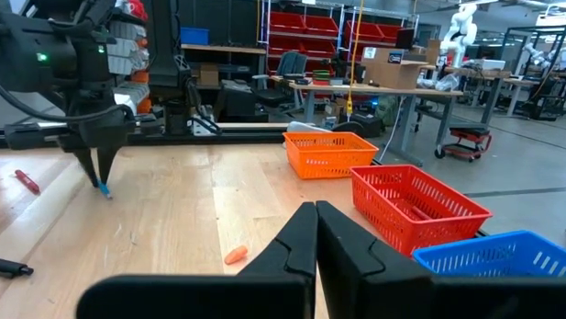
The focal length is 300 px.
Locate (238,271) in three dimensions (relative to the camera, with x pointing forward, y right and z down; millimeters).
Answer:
(300, -46, 114)

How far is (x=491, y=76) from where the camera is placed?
10.117ft

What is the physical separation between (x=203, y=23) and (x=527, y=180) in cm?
406.8

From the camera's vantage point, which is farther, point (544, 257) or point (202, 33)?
point (202, 33)

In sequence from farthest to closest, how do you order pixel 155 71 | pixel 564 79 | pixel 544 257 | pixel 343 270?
pixel 564 79
pixel 155 71
pixel 544 257
pixel 343 270

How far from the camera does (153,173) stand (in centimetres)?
50.3

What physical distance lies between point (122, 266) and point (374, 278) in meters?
0.310

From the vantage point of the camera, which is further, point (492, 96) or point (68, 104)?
point (492, 96)

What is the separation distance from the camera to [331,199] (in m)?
0.459

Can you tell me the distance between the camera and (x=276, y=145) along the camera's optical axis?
0.686m

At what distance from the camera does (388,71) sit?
2.661m

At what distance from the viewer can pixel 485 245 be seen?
282 millimetres

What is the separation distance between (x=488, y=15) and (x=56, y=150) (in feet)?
19.742

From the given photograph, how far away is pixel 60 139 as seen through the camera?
0.379m

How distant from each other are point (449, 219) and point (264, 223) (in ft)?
0.701

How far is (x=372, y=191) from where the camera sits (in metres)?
0.374

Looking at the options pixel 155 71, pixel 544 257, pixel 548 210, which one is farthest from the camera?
pixel 548 210

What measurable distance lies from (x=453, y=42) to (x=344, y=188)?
3.245 m

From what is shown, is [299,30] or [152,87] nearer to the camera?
[152,87]

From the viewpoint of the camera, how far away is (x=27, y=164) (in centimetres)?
49.9

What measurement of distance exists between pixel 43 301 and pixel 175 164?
31.3 centimetres

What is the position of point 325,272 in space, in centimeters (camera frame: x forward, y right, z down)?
(8.5, 1.2, 3.3)

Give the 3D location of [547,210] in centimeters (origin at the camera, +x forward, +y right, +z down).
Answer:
(229.8, 208.1, 40.5)
